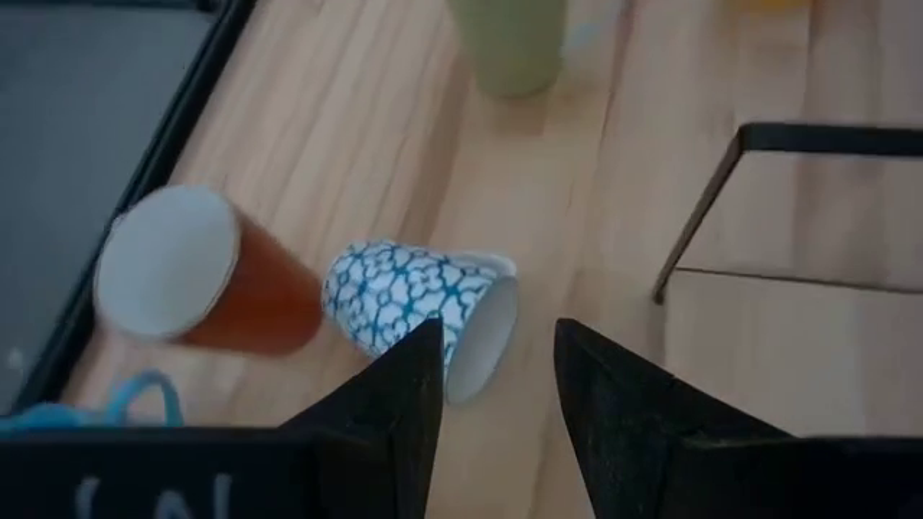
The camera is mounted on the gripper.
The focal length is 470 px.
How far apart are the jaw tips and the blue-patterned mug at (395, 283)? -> 6.2 inches
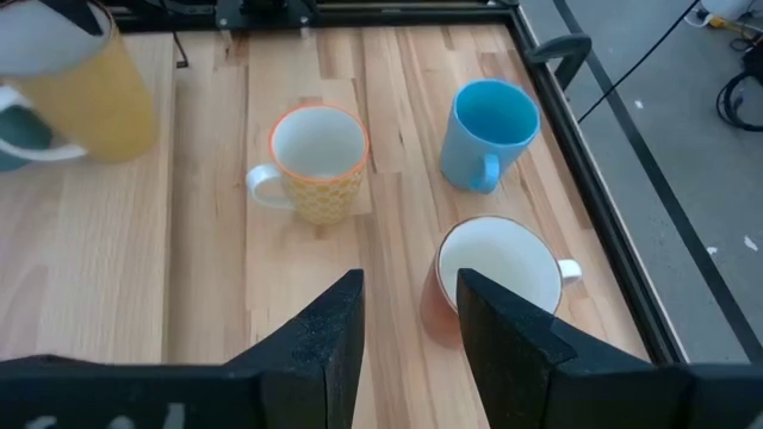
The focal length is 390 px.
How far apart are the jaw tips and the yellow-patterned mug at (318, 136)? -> 11.3 inches
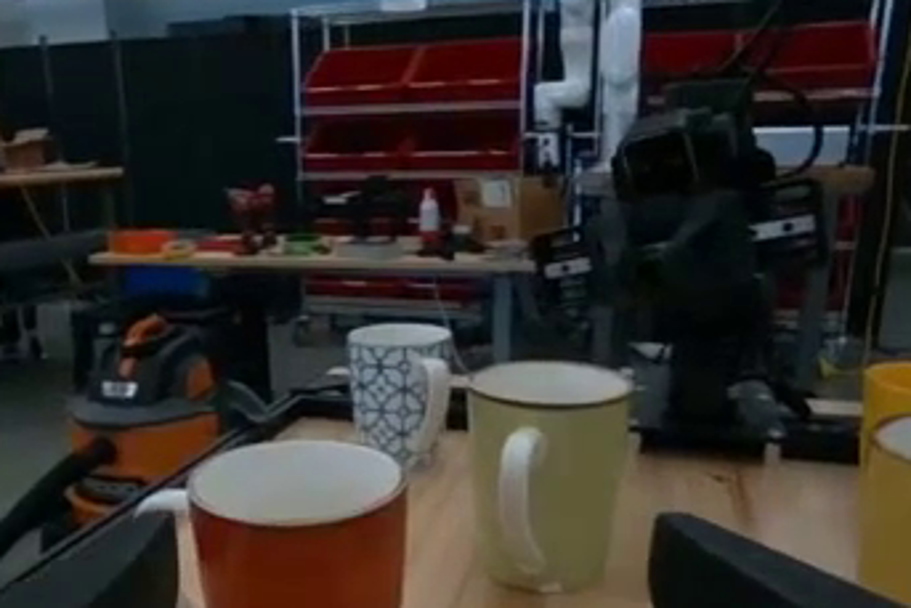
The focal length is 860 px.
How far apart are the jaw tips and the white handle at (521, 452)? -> 13.8 inches
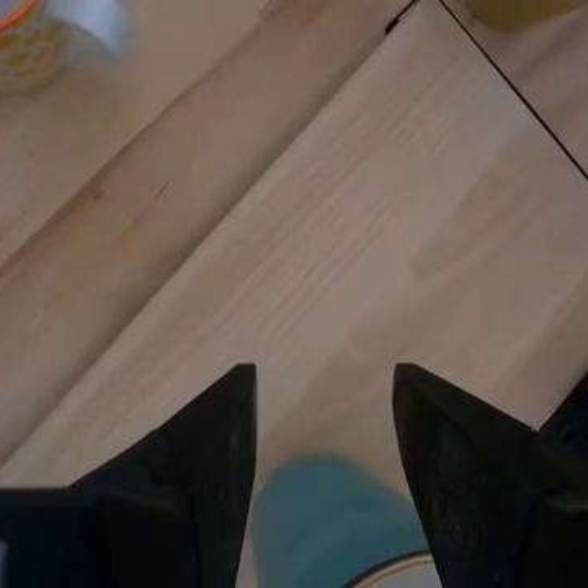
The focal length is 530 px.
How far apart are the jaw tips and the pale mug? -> 7.2 inches
